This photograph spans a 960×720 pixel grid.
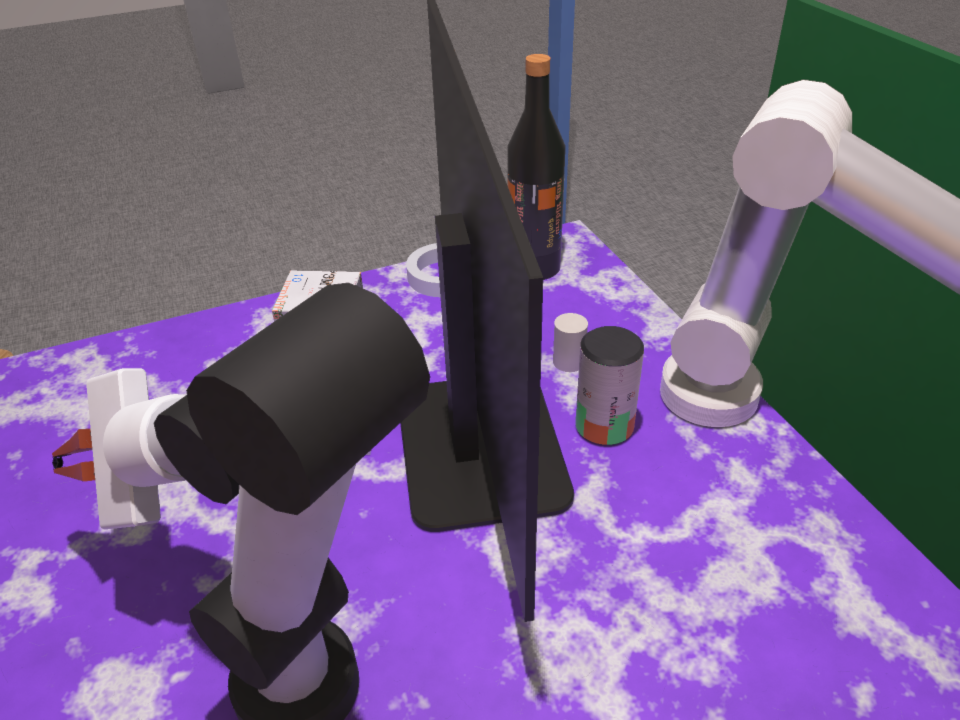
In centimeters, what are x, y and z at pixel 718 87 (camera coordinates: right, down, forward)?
(103.8, -118.5, 353.6)

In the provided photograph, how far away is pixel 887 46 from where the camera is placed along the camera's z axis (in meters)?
1.063

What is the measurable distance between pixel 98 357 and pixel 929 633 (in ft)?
3.208

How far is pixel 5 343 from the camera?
225.7cm

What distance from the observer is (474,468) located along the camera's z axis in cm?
86.6

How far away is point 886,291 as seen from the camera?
46.26 inches

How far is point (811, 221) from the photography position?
1281mm

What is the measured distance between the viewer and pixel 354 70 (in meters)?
3.819

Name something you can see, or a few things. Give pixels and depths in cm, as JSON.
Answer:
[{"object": "cylinder", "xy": [568, 341], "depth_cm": 96.9}, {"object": "bottle", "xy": [538, 169], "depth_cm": 104.5}]

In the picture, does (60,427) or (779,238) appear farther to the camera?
(60,427)

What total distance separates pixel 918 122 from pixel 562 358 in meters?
0.560

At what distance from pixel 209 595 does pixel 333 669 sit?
13.9 cm

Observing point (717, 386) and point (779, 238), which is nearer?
point (779, 238)

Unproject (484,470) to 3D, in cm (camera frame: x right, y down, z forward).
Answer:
(0.5, 11.7, 86.4)

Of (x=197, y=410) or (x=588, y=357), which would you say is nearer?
(x=197, y=410)

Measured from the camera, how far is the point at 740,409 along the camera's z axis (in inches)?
35.45

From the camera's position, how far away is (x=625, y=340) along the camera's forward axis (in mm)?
848

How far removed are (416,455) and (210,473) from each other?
340mm
